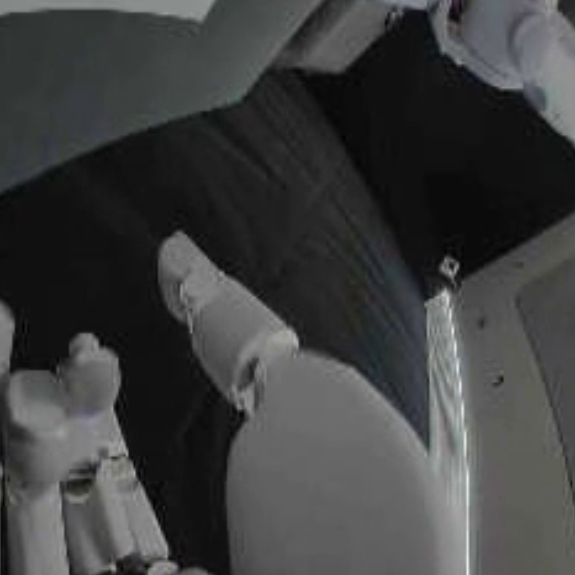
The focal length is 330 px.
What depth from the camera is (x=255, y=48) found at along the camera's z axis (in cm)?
61.9

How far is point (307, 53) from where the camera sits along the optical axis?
1.019 meters

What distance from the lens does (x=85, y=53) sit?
9.54 inches

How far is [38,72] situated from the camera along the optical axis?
205mm

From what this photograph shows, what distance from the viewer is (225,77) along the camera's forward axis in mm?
621

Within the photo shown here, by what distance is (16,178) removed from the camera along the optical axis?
26.5 cm

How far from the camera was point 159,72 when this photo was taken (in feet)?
1.296

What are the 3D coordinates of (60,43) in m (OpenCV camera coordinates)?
(-0.162, -0.170, 0.206)

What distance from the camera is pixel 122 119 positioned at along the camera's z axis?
15.87 inches

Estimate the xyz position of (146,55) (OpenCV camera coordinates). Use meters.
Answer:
(-0.142, -0.223, 0.339)

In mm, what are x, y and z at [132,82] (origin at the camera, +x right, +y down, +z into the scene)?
(-169, -207, 355)

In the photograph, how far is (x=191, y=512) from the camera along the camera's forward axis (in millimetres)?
638
